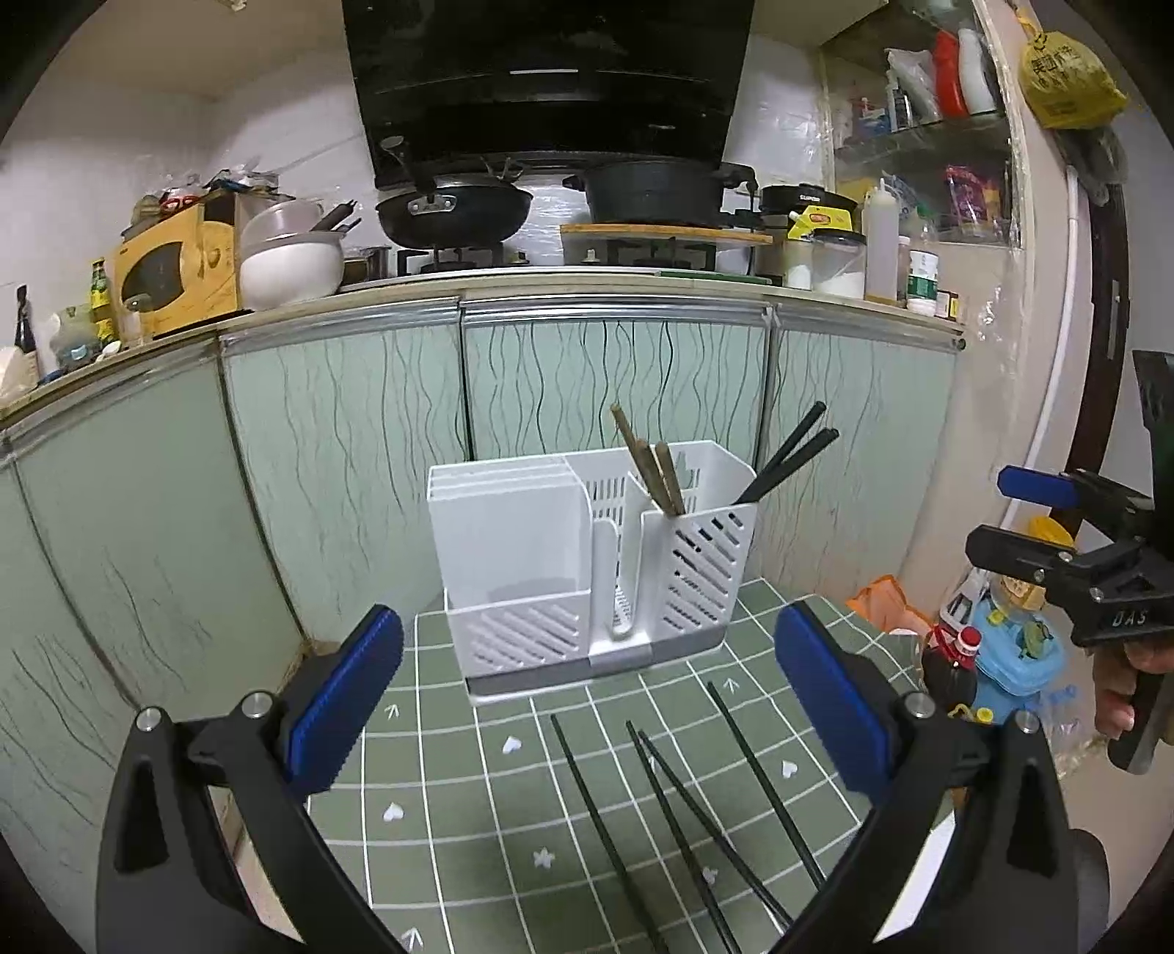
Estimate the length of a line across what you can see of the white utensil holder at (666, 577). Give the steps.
Physical size ≈ 18.3 cm
Edge pixels: (591, 451), (611, 671)
Size in the image = √((611 − 591)² + (671 − 451)²) = 221 px
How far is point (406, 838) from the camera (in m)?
0.222
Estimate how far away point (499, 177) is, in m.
0.704
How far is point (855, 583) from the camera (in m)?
0.828
